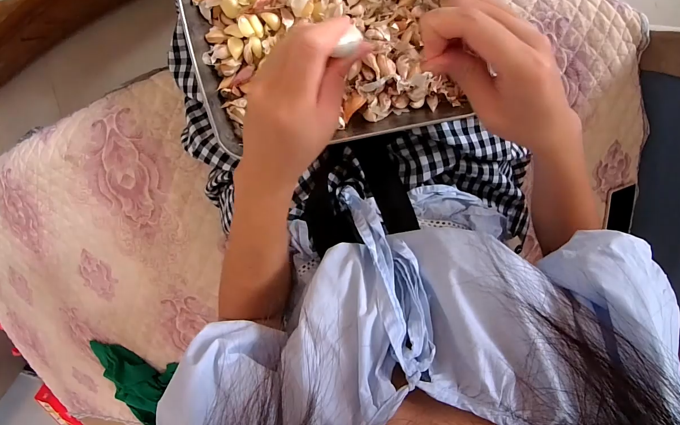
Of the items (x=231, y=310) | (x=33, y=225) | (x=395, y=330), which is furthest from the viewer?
(x=33, y=225)

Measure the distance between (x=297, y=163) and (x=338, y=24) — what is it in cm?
8.9

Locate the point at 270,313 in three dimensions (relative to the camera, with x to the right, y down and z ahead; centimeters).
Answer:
(-6.8, 10.1, 33.4)

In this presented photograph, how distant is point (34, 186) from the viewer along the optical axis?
1.416 feet

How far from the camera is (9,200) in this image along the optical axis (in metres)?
0.449

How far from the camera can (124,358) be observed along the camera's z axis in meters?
0.594

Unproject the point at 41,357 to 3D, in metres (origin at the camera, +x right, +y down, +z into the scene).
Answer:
(-0.868, 0.465, 0.680)

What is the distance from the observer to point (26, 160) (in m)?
0.414

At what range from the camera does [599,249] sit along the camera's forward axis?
0.204 metres

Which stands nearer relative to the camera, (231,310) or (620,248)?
(620,248)

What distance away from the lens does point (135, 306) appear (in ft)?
1.816

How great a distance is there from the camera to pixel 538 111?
15.2 centimetres

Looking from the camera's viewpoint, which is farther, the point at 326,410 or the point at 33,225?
the point at 33,225

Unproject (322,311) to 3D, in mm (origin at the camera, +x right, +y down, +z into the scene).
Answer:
(-11, 67, 231)

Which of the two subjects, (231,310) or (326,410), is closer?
(326,410)

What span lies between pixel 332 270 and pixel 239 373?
101 millimetres

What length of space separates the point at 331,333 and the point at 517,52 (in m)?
0.193

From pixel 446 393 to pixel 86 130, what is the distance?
537mm

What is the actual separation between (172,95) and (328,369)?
38.6 centimetres

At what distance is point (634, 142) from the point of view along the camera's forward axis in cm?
42.3

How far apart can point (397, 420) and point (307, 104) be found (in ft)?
0.599

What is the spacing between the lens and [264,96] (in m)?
0.168

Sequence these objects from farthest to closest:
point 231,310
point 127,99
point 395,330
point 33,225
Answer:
1. point 33,225
2. point 127,99
3. point 231,310
4. point 395,330
